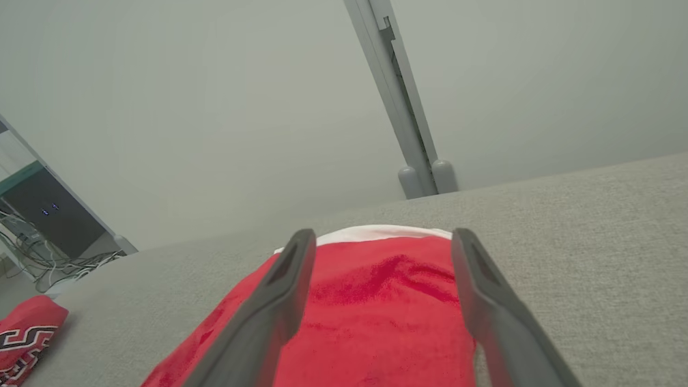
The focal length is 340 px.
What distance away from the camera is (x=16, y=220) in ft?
5.80

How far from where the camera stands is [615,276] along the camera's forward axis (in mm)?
170

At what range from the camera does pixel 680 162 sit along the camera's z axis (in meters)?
0.23

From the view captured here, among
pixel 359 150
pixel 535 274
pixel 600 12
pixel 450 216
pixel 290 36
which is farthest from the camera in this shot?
pixel 359 150

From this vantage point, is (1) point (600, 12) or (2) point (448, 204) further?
(1) point (600, 12)

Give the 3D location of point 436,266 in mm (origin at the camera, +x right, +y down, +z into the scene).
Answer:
(49, 39, 175)

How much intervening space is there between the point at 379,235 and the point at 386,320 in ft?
0.25

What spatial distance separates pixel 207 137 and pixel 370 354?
0.74 metres

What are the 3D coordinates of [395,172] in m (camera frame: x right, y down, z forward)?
(0.107, -0.043, 0.693)

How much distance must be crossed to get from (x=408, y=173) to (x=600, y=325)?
536 millimetres

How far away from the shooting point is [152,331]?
32.0 centimetres

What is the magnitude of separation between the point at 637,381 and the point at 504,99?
1.626 ft

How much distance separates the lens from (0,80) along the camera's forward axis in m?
0.86

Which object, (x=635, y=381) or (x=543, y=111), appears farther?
(x=543, y=111)

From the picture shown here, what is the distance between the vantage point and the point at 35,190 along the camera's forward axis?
1824 millimetres

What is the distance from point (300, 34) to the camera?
0.59 m

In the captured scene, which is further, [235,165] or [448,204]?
[235,165]

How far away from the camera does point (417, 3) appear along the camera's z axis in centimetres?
50.3

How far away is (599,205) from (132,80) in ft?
2.79

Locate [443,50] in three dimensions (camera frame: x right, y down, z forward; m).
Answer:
(0.157, -0.226, 0.529)

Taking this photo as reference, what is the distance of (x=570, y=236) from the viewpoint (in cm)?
20.9

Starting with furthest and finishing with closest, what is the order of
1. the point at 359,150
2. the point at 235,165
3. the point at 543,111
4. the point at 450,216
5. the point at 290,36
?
the point at 235,165 > the point at 359,150 > the point at 290,36 > the point at 543,111 > the point at 450,216
